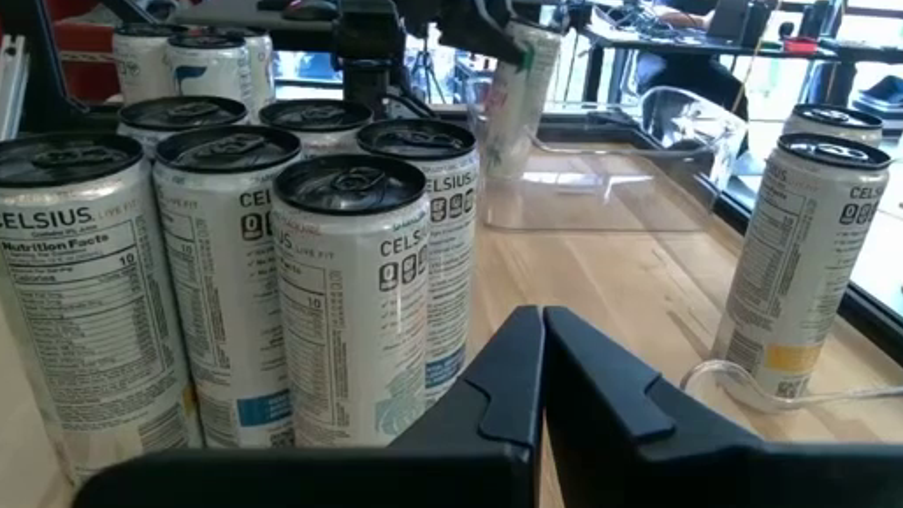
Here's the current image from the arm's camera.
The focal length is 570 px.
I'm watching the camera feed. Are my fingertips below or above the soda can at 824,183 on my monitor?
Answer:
Below.
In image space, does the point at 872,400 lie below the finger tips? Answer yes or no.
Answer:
Yes.
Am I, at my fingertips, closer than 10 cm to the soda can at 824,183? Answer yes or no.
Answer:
No.
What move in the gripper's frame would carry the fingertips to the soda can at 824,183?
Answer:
14.9 cm to the right / 2.0 cm down / 17.2 cm forward.
